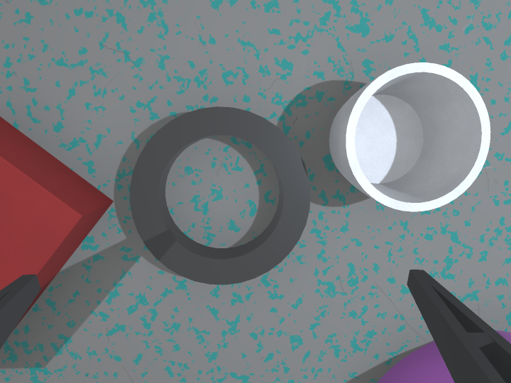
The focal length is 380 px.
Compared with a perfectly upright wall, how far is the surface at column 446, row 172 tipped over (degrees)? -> 4 degrees.
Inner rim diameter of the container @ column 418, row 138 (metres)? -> 0.07 m.
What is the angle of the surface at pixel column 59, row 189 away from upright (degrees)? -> 0 degrees.
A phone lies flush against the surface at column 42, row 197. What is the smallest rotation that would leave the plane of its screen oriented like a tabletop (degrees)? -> 0 degrees.
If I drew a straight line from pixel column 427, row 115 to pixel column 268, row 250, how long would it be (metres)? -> 0.13 m.
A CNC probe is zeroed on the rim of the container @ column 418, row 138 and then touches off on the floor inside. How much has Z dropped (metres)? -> 0.05 m.
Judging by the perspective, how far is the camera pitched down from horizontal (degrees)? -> 82 degrees.
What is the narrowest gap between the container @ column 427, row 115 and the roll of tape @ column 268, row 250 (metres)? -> 0.02 m.
